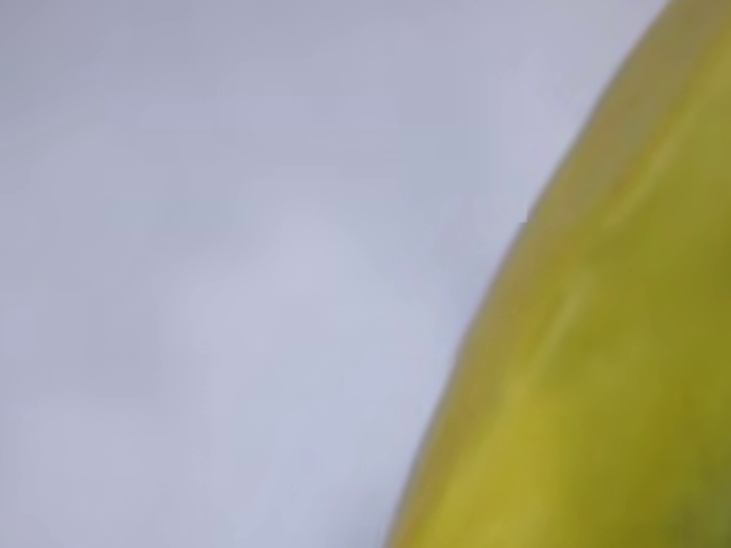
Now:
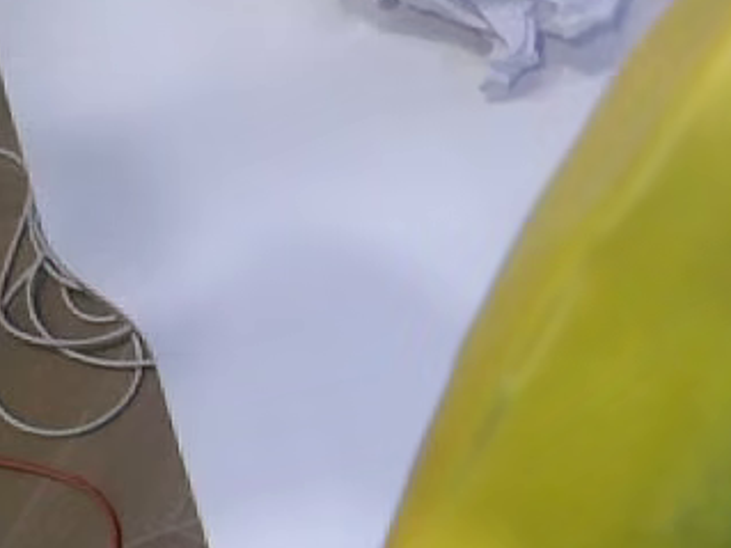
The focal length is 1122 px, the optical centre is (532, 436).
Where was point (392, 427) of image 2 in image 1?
[106, 131]
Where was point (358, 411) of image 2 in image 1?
[59, 104]
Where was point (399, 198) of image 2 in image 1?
out of view
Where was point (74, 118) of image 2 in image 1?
out of view
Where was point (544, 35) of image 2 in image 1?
out of view
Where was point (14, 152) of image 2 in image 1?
out of view
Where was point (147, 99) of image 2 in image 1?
out of view
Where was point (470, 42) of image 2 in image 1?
out of view
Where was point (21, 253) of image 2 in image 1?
out of view
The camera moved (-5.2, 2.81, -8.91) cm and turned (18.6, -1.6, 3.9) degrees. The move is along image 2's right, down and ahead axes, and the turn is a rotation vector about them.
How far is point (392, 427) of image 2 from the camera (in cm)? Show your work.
Match in image 1: (106, 131)
Lens distortion: small
Without the rotation = (106, 131) rotated by (-18.6, 1.6, -3.9) degrees = (147, 531)
Disparity in x = 147 − 392 = -245 px
Pixels from centre = 147 − 532 = -385 px
Depth = (focal length × move right − pixels from centre × move ahead) / disparity = (1122 × (-5.2) − (-385) × (-8.91)) / (-245) = (-5834.4 − 3430.35) / (-245) = -9264.75 / (-245) = 37.8 cm
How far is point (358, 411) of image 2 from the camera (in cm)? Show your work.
Match in image 1: (59, 104)
Lens distortion: small
Without the rotation = (59, 104) rotated by (-18.6, 1.6, -3.9) degrees = (104, 509)
Disparity in x = 104 − 358 = -254 px
Pixels from centre = 104 − 532 = -428 px
Depth = (focal length × move right − pixels from centre × move ahead) / disparity = (1122 × (-5.2) − (-428) × (-8.91)) / (-254) = (-5834.4 − 3813.48) / (-254) = -9647.88 / (-254) = 38.0 cm
